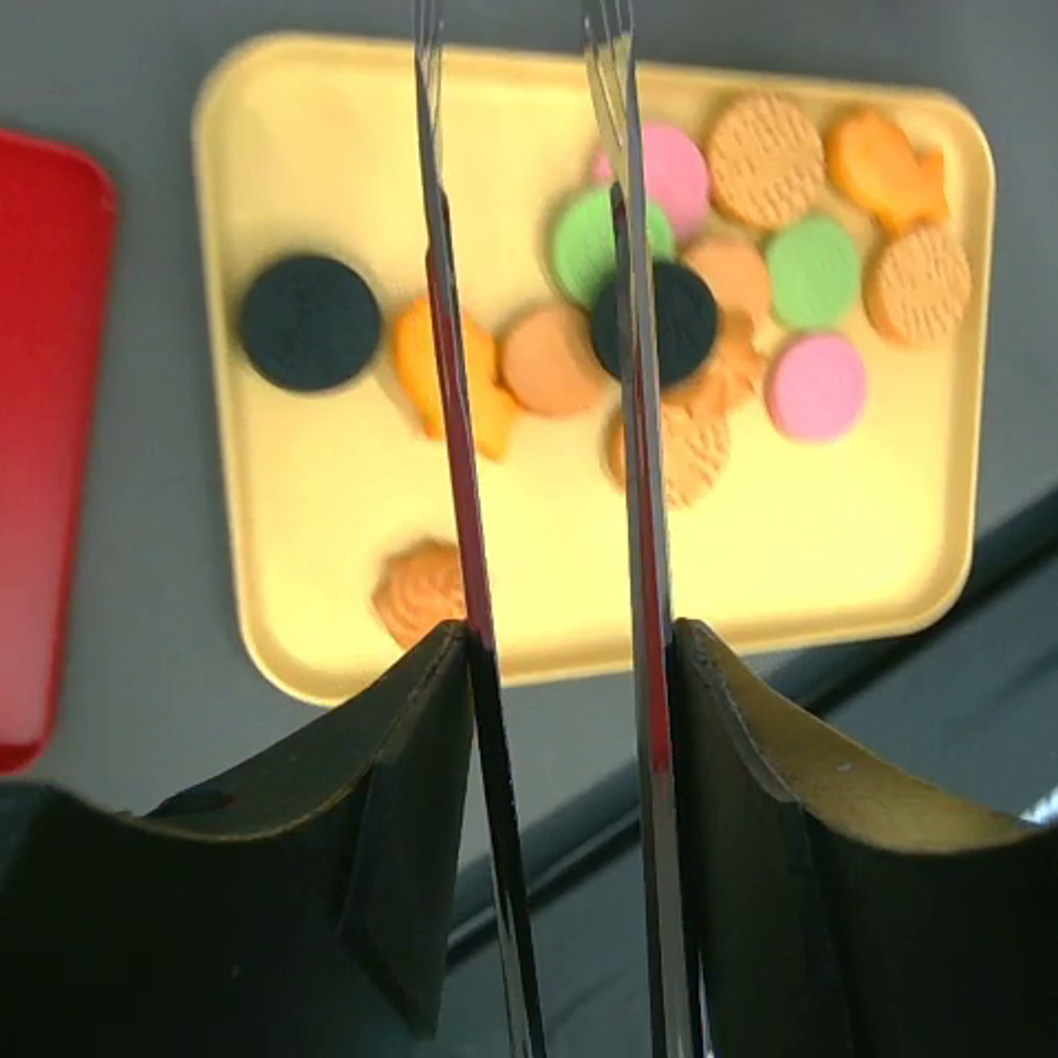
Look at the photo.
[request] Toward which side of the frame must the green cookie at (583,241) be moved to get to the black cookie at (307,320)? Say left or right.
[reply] left
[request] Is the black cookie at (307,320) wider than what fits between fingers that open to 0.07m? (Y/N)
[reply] N
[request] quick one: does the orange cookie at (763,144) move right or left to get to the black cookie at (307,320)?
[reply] left
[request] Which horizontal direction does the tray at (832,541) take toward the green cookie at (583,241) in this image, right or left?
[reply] left
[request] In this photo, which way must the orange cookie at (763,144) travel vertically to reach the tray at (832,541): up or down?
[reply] down
